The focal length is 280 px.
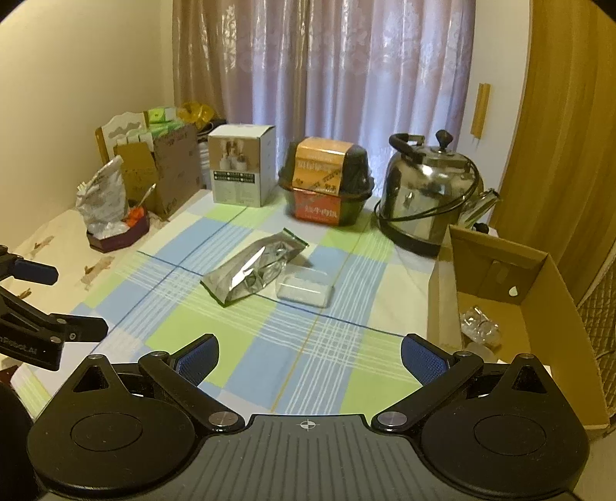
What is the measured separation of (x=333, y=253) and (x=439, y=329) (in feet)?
0.935

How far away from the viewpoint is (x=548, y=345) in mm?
326

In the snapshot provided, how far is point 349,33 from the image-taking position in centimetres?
111.3

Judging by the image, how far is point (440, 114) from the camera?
1225 millimetres

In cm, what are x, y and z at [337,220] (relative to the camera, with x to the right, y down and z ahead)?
(6.6, -10.4, 62.8)

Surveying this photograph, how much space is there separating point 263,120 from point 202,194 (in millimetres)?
564

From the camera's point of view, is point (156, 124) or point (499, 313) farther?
point (156, 124)

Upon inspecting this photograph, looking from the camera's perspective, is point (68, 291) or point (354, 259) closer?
point (354, 259)

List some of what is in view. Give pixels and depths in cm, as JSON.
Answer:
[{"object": "foil pouch", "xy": [254, 271], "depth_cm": 46.7}]

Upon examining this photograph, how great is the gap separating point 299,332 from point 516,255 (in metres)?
0.391

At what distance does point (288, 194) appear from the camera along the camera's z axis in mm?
617

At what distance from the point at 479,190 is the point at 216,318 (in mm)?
537

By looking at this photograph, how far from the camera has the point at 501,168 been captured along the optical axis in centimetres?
62.5

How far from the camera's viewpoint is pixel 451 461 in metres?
0.040

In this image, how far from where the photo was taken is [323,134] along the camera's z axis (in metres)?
1.540

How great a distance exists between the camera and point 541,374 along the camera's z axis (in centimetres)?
6.2

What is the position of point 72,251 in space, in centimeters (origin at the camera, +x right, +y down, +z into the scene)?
(-106.2, -7.2, 97.6)

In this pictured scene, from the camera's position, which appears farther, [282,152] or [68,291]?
[282,152]
